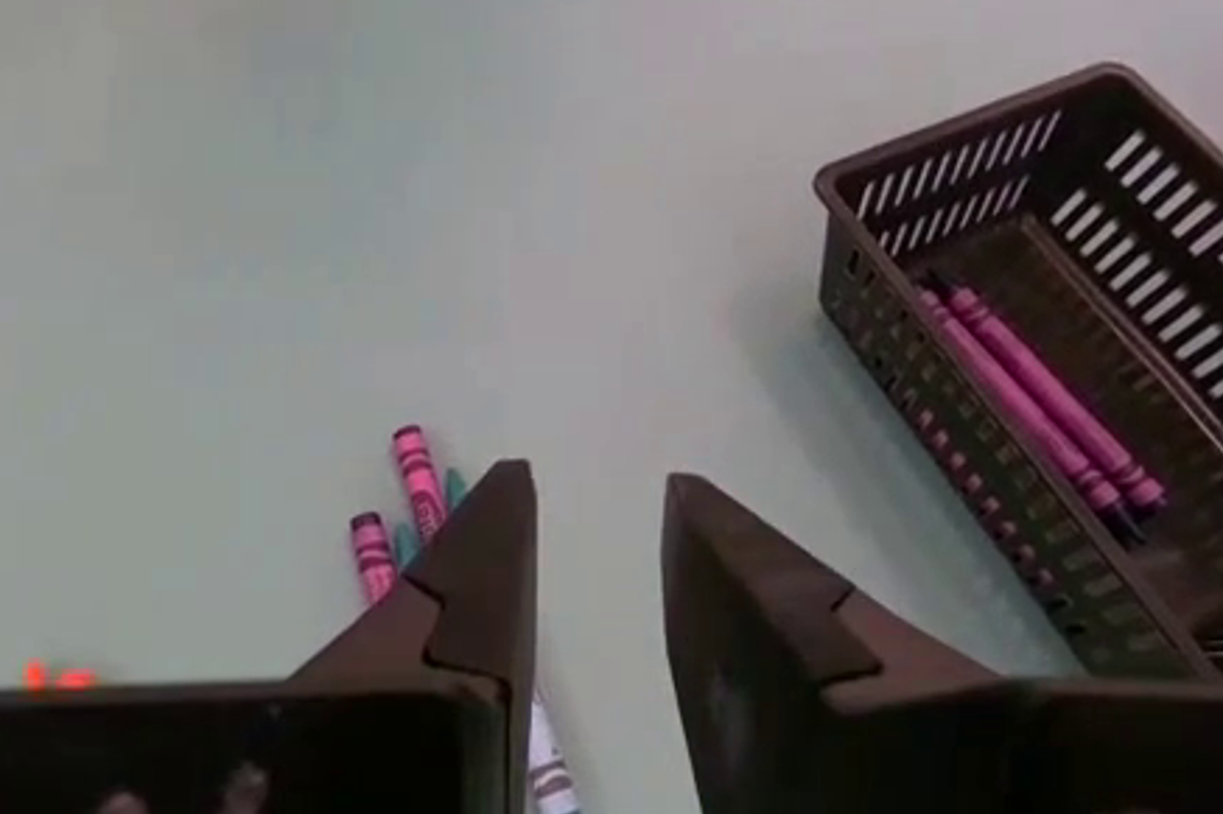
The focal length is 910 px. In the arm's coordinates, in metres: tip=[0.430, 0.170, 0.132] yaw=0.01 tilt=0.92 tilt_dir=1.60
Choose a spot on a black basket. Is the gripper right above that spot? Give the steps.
Black basket: at (930, 183)
Spot straight below the gripper: (572, 709)
Offset right in the picture ≈ 0.102 m
Offset up in the picture ≈ 0.134 m
Picture right, in the arm's axes = (cos(yaw), sin(yaw)) = (cos(0.01), sin(0.01)) = (1.000, 0.010)
Picture up, in the arm's axes = (-sin(yaw), cos(yaw)) = (-0.010, 1.000)
Move = offset right · picture right + offset up · picture up = 0.102 · (1.000, 0.010) + 0.134 · (-0.010, 1.000) = (0.101, 0.135) m
New position = tip + move = (0.430, 0.170) + (0.101, 0.135) = (0.531, 0.305) m
Distance to move = √(0.101² + 0.135²) = 0.169 m
Lined up (within 0.02 m)? 0.169 ≥ 0.02, so no
